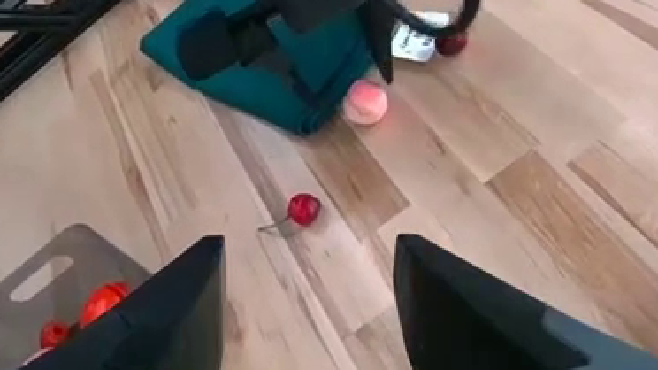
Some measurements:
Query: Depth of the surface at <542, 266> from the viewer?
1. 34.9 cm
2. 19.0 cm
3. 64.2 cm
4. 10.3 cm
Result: 1
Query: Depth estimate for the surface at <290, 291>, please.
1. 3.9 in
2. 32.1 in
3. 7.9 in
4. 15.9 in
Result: 4
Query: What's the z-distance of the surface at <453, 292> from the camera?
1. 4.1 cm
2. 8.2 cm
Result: 2
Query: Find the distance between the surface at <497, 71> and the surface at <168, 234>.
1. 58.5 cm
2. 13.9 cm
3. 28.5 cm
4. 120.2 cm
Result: 3
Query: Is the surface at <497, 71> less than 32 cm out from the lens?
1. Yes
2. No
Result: 2
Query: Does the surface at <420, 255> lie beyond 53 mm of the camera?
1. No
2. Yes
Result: 2
